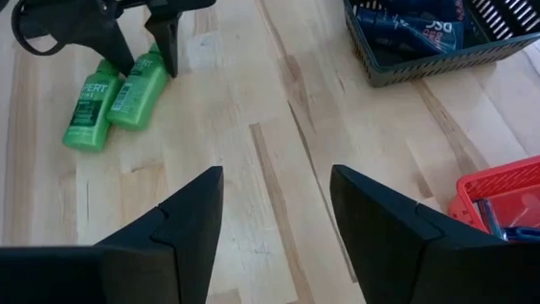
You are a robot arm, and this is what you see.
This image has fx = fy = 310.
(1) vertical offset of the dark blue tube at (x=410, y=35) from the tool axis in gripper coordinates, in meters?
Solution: 0.037 up
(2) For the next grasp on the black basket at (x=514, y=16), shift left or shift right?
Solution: right
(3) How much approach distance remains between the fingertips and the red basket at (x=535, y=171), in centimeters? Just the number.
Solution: 10.1
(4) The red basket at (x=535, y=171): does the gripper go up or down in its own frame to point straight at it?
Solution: down
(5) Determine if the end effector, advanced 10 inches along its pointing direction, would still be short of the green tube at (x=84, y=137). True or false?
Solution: False
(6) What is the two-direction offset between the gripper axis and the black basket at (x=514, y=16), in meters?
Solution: 0.224 right; 0.053 up
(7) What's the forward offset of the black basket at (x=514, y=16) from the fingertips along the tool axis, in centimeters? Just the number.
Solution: 20.2
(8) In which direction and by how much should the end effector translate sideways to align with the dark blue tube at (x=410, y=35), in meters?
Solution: 0.134 right
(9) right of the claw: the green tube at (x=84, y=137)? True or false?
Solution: False
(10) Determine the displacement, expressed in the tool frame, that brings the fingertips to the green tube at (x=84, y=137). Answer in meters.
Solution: 0.170 left; 0.053 down; 0.174 forward
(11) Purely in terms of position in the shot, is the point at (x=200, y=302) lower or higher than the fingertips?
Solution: Lower
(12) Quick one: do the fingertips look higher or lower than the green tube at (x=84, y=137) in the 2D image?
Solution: Lower
